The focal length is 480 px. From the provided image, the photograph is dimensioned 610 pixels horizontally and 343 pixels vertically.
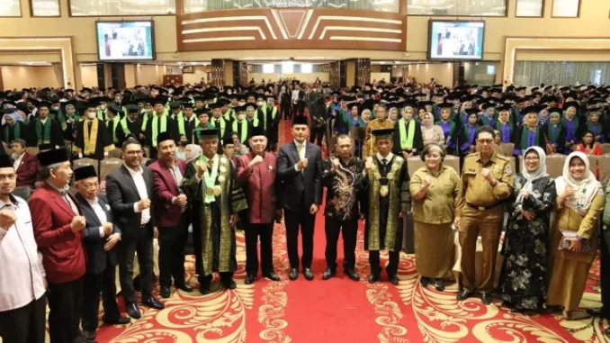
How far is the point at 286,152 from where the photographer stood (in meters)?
4.84

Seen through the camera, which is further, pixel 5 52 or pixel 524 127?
pixel 5 52

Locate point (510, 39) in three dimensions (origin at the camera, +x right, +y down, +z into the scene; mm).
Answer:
(9642, -6203, 22594)

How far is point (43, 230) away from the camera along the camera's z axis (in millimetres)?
3078

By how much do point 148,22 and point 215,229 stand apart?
64.7ft

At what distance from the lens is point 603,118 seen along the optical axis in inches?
357

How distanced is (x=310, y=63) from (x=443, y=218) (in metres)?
28.1

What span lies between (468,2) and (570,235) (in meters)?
21.2

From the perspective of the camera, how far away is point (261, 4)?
21.2 metres

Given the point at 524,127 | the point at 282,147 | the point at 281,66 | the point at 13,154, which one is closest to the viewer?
the point at 282,147

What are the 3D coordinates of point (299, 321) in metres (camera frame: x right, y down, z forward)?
(-0.05, 1.32, 4.22)

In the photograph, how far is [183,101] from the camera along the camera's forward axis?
1161 centimetres

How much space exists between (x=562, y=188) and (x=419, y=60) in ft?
65.5

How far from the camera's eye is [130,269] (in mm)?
4215

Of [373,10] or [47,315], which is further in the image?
[373,10]

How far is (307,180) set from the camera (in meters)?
4.91

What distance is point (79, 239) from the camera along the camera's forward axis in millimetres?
3350

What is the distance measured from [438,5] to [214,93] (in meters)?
13.4

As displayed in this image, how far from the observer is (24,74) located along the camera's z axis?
27812mm

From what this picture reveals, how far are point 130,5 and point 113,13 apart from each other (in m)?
0.85

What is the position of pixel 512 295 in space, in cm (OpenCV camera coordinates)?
(188, 113, 437)

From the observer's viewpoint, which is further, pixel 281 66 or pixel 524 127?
pixel 281 66

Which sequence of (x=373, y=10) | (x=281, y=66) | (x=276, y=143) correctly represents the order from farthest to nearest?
(x=281, y=66) → (x=373, y=10) → (x=276, y=143)
